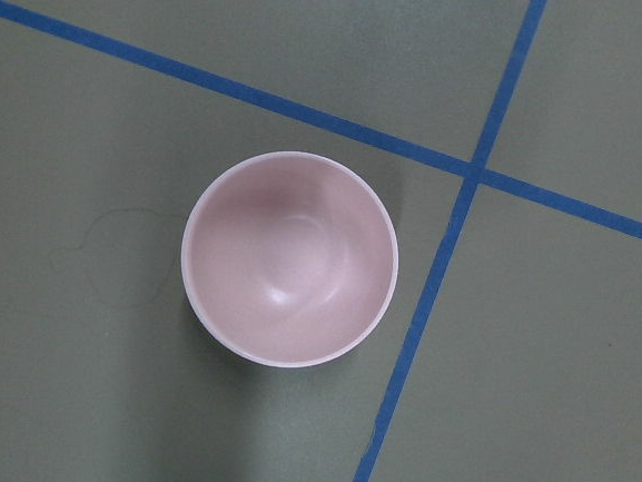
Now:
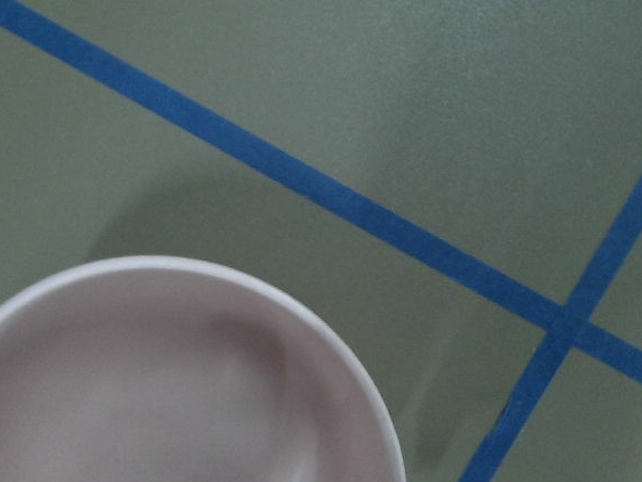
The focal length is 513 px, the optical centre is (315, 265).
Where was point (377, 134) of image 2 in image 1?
[356, 87]
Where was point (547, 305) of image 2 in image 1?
[462, 163]
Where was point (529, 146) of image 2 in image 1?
[437, 79]
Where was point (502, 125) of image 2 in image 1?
[421, 70]
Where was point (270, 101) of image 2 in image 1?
[297, 80]
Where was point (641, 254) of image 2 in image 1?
[507, 126]
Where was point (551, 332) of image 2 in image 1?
[466, 177]
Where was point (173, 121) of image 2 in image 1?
[248, 99]
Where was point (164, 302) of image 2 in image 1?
[265, 188]
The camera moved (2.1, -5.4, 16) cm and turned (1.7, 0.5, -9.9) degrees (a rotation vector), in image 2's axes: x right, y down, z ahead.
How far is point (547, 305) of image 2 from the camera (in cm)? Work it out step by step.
Match in image 1: (462, 163)
Lens distortion: small
With the camera's turn undone = (462, 163) rotated by (-1.7, -0.5, 9.9) degrees = (470, 205)
Parallax in y = 205 - 305 = -100 px
Pixels from centre = 205 - 265 = -60 px
Depth = (focal length * move down - pixels from centre * move ahead) / parallax = (513 * (-5.4) - (-60) * 16) / (-100) = (-2770.2 - (-960)) / (-100) = -1810.2 / (-100) = 18.1 cm
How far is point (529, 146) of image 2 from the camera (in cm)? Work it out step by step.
Match in image 1: (437, 79)
Lens distortion: small
With the camera's turn undone = (437, 79) rotated by (-1.7, -0.5, 9.9) degrees = (460, 119)
Parallax in x = 460 - 529 = -69 px
Pixels from centre = 460 - 315 = 145 px
Depth = (focal length * move right - pixels from centre * move ahead) / parallax = (513 * 2.1 - 145 * 16) / (-69) = (1077.3 - 2320) / (-69) = -1242.7 / (-69) = 18.0 cm
